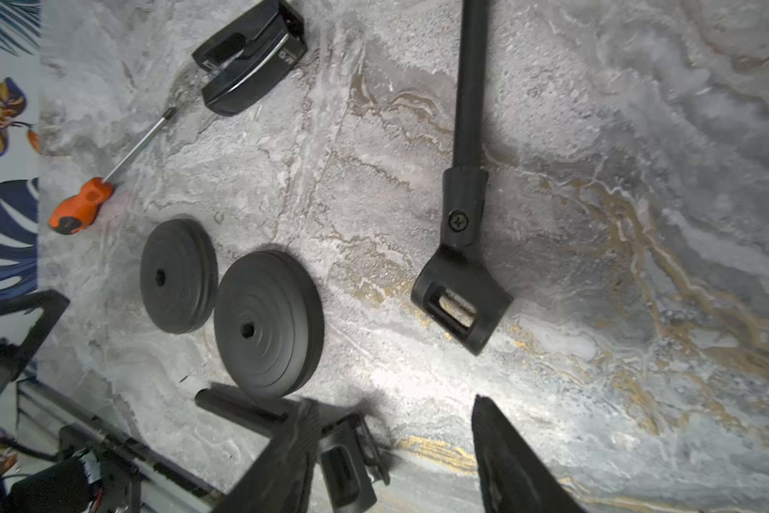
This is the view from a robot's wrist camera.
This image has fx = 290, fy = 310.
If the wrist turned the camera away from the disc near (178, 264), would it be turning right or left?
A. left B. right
B.
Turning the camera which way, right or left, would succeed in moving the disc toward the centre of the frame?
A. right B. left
B.
